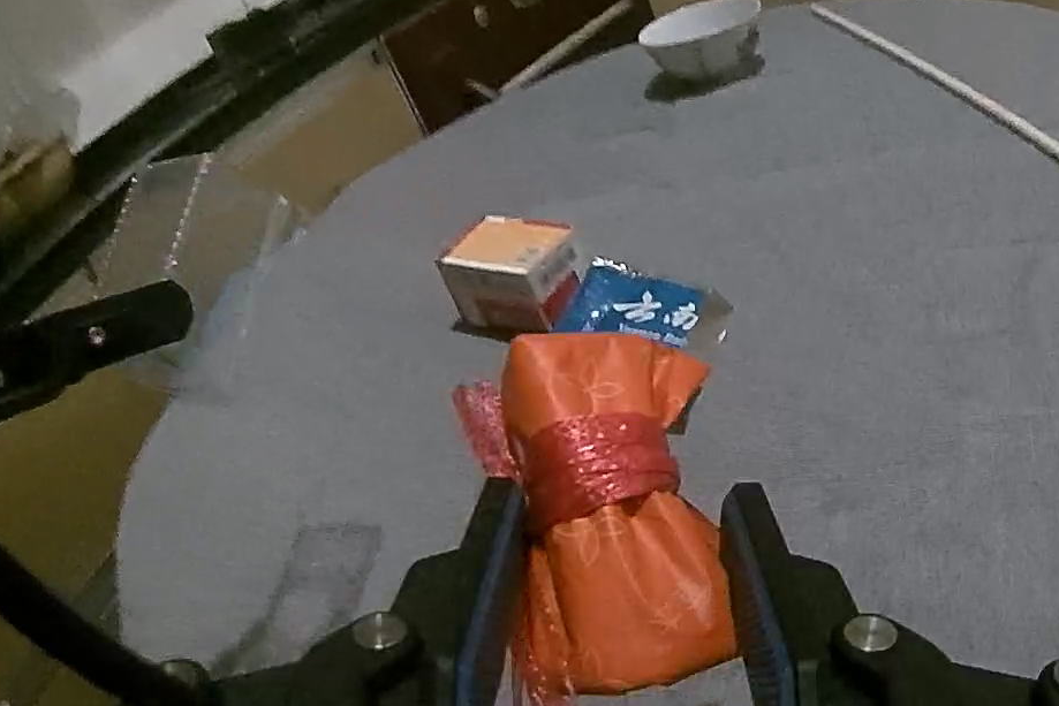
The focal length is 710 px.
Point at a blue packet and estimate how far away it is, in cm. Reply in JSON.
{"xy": [645, 309], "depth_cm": 32.8}
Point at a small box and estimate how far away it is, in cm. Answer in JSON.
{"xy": [511, 272], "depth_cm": 38.4}
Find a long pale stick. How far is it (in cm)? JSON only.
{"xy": [1034, 138], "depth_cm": 38.3}
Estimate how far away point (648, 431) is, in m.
0.12
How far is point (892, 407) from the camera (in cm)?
27.9
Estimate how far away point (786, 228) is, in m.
0.40
